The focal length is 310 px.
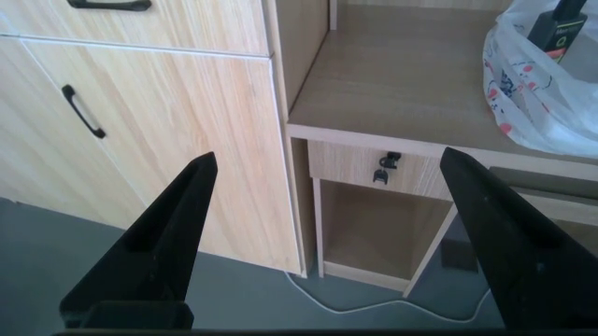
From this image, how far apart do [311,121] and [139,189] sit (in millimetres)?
525

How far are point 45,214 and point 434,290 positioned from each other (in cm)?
139.0

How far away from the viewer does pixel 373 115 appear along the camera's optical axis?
0.487m

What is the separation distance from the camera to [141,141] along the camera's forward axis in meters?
0.611

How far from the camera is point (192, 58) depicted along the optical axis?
429 mm

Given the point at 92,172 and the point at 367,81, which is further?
the point at 92,172

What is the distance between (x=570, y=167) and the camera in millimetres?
412

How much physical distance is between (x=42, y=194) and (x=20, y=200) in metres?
0.199

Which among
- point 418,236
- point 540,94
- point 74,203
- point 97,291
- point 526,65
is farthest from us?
point 74,203

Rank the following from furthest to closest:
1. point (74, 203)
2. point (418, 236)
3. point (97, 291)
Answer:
point (74, 203), point (418, 236), point (97, 291)

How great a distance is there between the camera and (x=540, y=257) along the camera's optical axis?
0.077 m

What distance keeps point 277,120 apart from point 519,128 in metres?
0.336

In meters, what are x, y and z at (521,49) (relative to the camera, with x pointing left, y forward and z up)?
(-0.322, 0.447, 0.186)

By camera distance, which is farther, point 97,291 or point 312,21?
point 312,21

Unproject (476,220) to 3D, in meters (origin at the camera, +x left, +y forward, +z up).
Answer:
(-0.059, 0.104, -0.015)

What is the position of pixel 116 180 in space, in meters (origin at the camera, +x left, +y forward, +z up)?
(0.466, 0.769, -0.011)

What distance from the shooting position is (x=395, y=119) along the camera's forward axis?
478mm

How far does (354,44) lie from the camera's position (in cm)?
61.4

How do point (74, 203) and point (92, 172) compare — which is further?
point (74, 203)

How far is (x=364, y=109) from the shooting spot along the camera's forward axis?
0.495m

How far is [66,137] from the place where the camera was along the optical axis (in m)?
0.674

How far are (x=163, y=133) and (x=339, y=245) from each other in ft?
1.989

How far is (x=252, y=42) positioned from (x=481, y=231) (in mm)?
364
